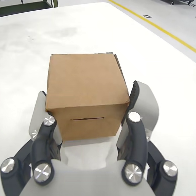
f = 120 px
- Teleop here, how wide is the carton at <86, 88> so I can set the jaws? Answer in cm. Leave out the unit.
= 7.3
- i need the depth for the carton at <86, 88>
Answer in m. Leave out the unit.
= 0.113
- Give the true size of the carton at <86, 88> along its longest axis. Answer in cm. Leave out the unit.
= 10.4
